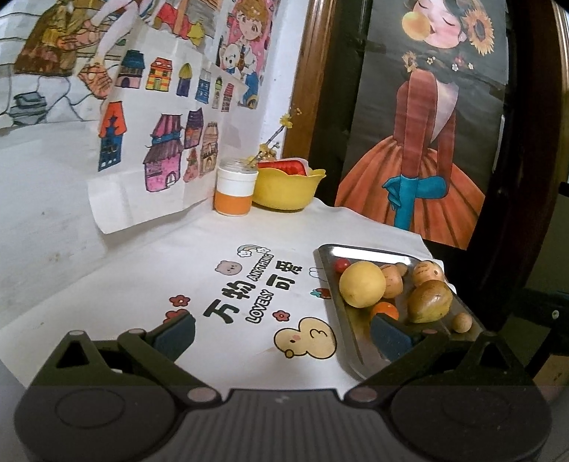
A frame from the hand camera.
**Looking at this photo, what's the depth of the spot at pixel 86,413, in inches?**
1.5 inches.

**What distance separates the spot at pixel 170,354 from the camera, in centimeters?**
Approximately 10.2 centimeters.

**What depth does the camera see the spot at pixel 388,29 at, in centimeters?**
It's roughly 75.9 centimeters from the lens.

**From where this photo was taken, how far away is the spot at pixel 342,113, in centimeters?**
Close to 90.0 centimeters.

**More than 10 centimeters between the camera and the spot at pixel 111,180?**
Yes

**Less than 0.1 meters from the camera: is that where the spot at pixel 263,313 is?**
No

